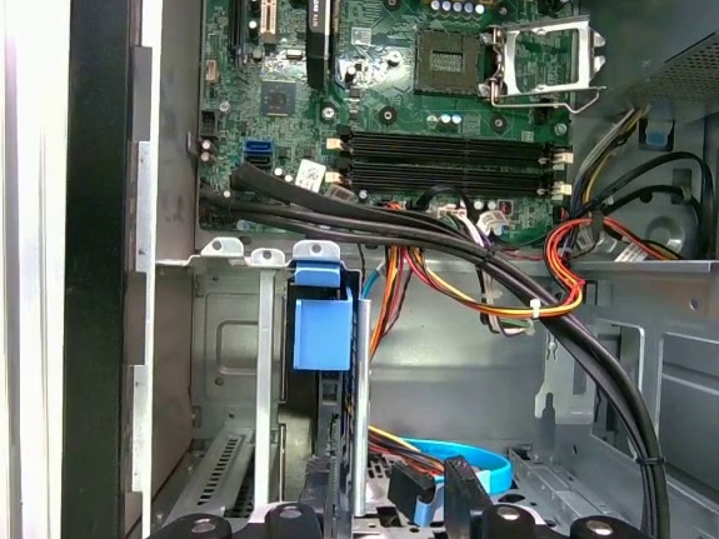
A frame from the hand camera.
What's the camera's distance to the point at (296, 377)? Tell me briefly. It's 18.6 cm away.
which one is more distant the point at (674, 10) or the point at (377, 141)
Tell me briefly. The point at (377, 141) is deeper.
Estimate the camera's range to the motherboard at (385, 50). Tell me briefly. I'd say 32.5 cm.
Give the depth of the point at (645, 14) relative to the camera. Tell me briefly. Depth: 27.3 cm.
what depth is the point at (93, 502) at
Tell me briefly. Approximately 15.9 cm.
